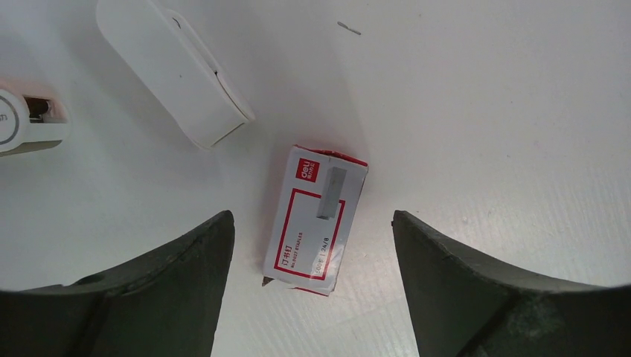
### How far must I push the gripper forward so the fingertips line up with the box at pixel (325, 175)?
2.0cm.

